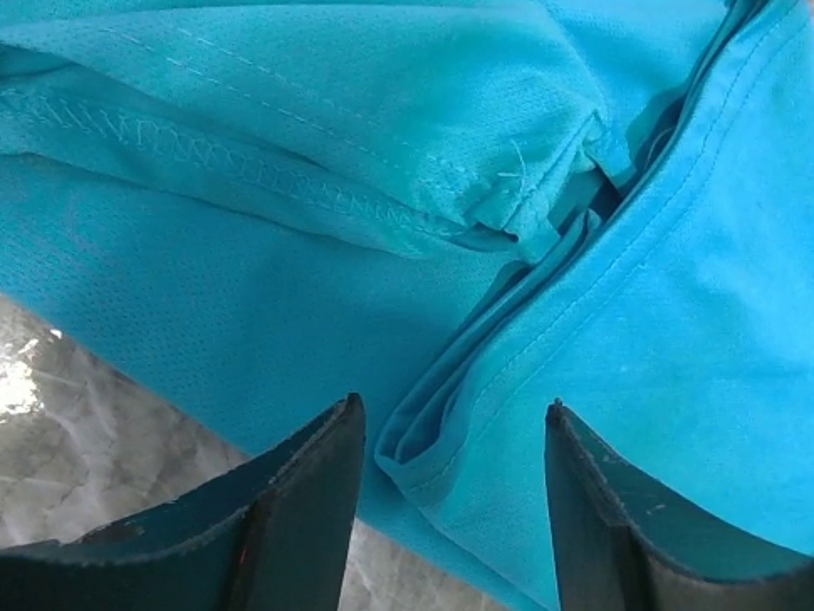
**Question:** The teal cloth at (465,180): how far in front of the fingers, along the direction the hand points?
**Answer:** 0.058 m

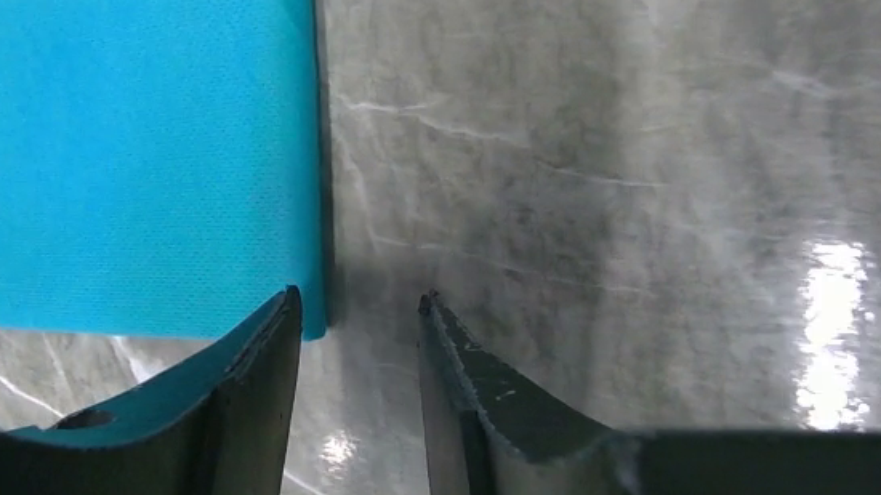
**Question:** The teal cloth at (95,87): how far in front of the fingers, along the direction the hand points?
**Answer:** 0.064 m

